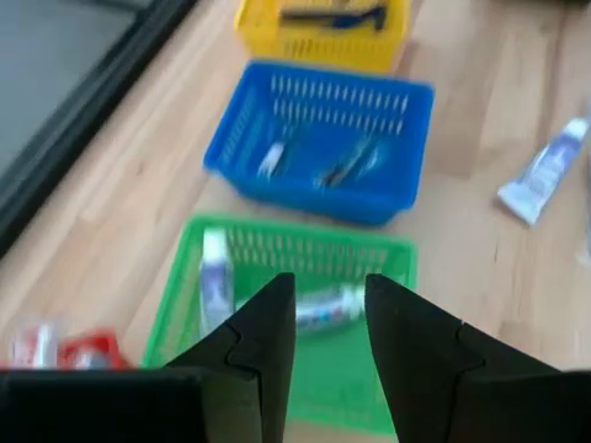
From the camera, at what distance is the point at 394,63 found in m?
0.393

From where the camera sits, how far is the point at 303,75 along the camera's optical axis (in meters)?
0.329

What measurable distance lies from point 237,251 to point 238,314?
0.703 feet

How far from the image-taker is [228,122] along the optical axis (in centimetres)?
30.8

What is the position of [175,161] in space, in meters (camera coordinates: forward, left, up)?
(0.365, 0.110, 0.054)

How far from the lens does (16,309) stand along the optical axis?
1.019 feet

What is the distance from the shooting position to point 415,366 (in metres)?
0.072

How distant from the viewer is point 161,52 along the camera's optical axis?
433 millimetres

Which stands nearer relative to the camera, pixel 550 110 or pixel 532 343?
pixel 532 343

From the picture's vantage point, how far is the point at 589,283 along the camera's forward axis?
0.285m

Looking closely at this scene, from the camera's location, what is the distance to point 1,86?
1650mm

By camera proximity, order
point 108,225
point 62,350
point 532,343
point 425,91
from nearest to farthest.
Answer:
point 62,350, point 532,343, point 425,91, point 108,225

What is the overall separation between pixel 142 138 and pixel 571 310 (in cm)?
38.4

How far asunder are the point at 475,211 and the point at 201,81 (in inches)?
11.43

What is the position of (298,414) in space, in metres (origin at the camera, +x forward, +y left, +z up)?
(0.222, -0.002, -0.108)

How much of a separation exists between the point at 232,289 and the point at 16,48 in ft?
6.772

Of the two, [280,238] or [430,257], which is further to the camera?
[430,257]

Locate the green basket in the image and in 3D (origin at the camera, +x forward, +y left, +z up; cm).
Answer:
[324,364], at (27.2, -2.0, -9.8)
